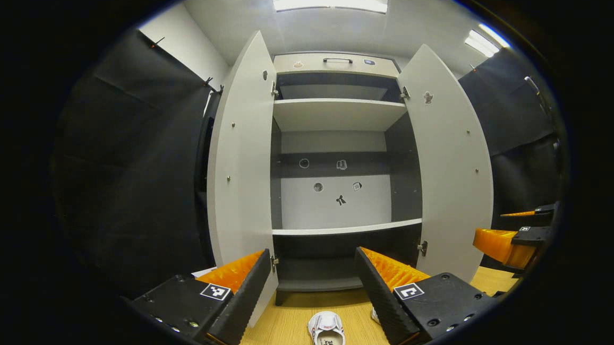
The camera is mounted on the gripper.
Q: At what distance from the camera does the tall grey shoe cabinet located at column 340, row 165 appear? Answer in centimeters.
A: approx. 69.4cm
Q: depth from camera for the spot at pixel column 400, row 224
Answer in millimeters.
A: approx. 376mm
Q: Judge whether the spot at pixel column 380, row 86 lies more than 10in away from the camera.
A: yes
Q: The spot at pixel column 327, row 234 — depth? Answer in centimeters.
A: approx. 37.5cm
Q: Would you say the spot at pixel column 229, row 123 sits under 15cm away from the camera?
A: no
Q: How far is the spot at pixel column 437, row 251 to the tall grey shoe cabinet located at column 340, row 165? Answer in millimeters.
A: approx. 518mm
